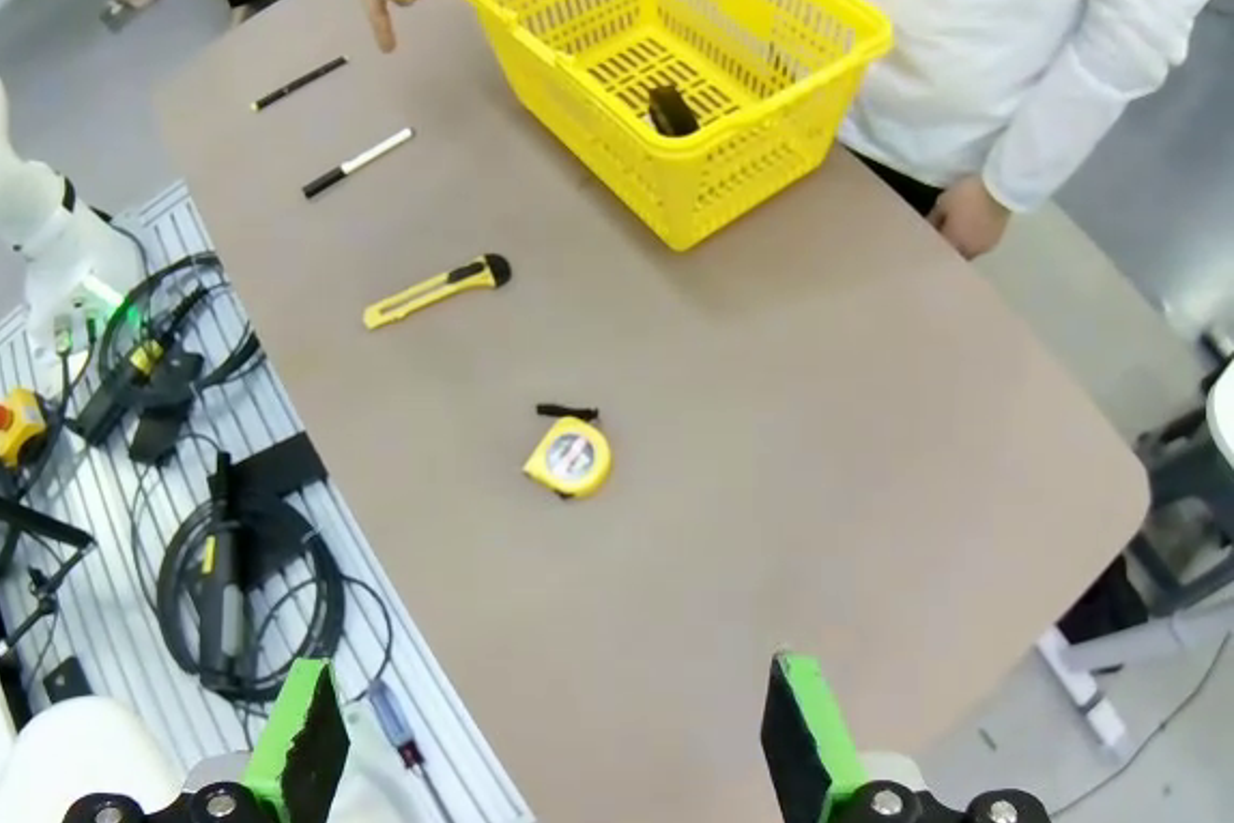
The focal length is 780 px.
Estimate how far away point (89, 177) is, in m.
2.228
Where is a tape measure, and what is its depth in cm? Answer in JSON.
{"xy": [572, 460], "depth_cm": 61.8}
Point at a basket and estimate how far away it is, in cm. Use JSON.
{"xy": [605, 1], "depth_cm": 75.4}
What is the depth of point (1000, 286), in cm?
165.2
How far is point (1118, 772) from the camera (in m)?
1.212
